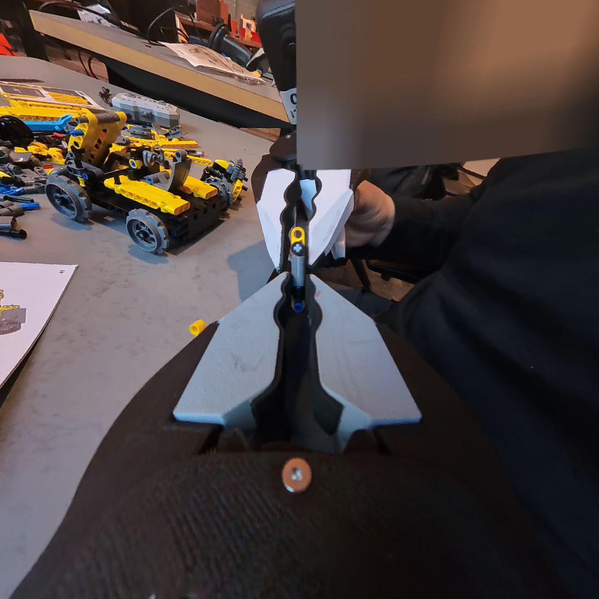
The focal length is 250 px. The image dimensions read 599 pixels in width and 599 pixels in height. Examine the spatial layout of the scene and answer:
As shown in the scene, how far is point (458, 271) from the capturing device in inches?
8.55

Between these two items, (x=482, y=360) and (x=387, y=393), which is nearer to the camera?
(x=387, y=393)

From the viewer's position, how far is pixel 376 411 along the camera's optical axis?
0.215 ft

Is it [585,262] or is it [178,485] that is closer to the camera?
[178,485]

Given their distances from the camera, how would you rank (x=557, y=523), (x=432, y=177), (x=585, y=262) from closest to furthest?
(x=557, y=523)
(x=585, y=262)
(x=432, y=177)

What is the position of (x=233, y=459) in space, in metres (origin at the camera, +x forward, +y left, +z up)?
(0.052, 0.014, -0.033)

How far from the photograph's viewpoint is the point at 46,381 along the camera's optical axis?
0.459 ft

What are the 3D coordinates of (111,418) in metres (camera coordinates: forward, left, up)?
(0.136, 0.102, -0.064)

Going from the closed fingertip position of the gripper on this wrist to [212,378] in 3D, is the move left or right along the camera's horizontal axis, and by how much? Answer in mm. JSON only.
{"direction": "left", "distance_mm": 25}

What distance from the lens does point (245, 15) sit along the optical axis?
4602 mm

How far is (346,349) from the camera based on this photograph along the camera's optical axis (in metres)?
0.084

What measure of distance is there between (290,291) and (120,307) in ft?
0.457

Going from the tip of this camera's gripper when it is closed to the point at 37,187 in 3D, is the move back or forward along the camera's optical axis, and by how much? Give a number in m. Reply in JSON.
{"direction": "forward", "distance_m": 0.096}

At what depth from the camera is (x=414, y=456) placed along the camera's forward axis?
0.056 meters

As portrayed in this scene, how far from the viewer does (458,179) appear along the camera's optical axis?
1109 millimetres

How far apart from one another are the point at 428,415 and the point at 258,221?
0.307 m

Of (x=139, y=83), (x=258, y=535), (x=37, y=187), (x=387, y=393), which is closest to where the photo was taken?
(x=258, y=535)

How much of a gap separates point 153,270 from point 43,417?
12.6cm

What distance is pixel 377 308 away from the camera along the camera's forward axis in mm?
403

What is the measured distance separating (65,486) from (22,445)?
30 mm

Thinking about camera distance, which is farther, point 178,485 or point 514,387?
point 514,387

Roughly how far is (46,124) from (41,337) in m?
0.375

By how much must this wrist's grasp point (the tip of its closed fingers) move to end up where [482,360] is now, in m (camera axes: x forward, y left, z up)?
(0.010, -0.118, -0.054)

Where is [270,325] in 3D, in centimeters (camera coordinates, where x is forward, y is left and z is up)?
(9.4, 1.1, -1.0)

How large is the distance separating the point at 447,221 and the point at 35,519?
40.0 centimetres

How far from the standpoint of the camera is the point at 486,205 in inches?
8.21

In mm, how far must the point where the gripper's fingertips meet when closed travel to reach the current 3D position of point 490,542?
128
